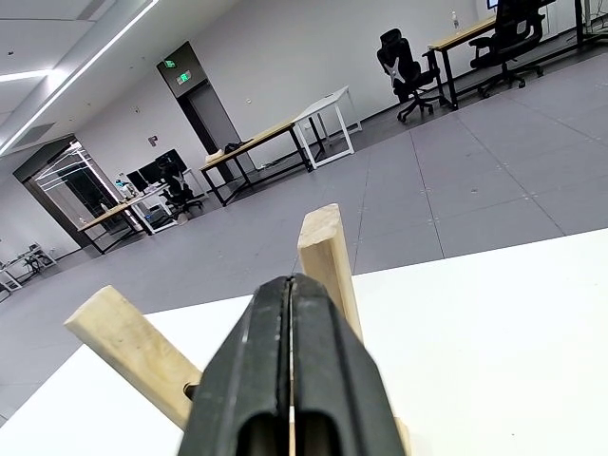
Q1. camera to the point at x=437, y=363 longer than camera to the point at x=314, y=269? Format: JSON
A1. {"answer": true}

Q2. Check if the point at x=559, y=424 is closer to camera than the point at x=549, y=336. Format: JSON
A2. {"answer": true}

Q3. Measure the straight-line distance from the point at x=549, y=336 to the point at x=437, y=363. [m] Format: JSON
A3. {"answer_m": 0.103}

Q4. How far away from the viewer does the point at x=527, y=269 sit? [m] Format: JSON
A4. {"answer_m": 0.338}

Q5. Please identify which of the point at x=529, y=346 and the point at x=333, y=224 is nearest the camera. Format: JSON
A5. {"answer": "point at x=333, y=224"}

